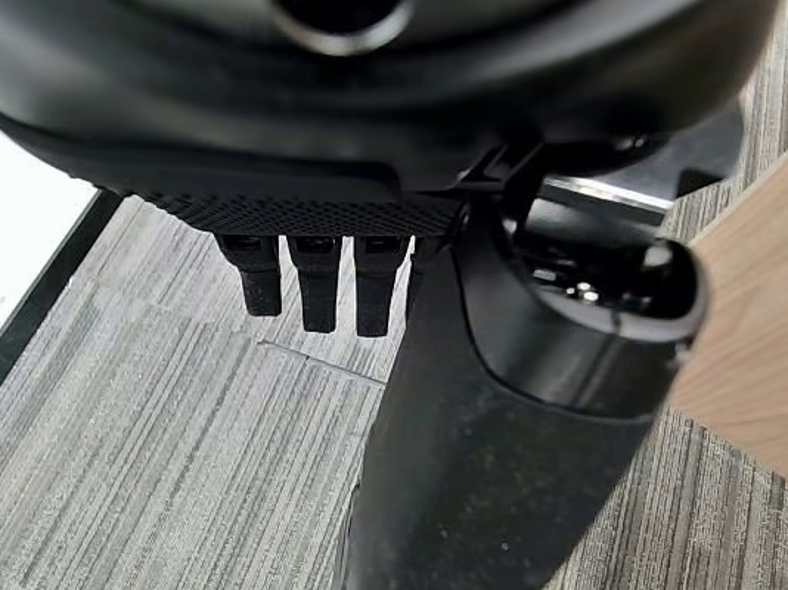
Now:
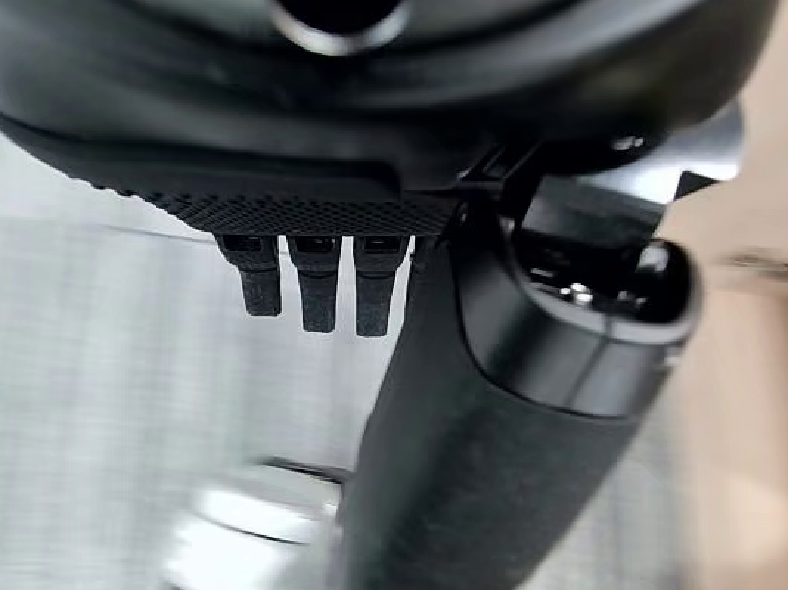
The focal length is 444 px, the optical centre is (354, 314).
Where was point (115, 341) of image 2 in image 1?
[238, 451]
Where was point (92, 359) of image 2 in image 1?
[215, 462]
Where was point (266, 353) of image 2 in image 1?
hidden
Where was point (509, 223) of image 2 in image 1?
on the gripper
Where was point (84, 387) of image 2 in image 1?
[202, 486]
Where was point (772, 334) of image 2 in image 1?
out of view
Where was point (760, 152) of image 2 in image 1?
out of view
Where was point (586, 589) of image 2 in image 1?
out of view
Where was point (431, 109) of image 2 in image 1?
on the gripper
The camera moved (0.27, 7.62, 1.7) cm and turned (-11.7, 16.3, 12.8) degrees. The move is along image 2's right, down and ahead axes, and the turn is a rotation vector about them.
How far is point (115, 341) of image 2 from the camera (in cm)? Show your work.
Match in image 1: (238, 451)
Lens distortion: small
With the camera's turn undone = (238, 451) rotated by (11.7, -16.3, -12.8) degrees = (126, 404)
Disparity in y = 404 - 341 = 63 px
Pixels from centre = 404 - 314 = 90 px
Depth = (focal length * move down - pixels from centre * move ahead) / disparity = (444 * 7.62 - 90 * 1.7) / 63 = (3383.28 - 153) / 63 = 3230.28 / 63 = 51.3 cm
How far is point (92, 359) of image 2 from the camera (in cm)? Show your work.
Match in image 1: (215, 462)
Lens distortion: small
With the camera's turn undone = (215, 462) rotated by (11.7, -16.3, -12.8) degrees = (103, 422)
Disparity in y = 422 - 359 = 63 px
Pixels from centre = 422 - 314 = 108 px
Depth = (focal length * move down - pixels from centre * move ahead) / disparity = (444 * 7.62 - 108 * 1.7) / 63 = (3383.28 - 183.6) / 63 = 3199.68 / 63 = 50.8 cm
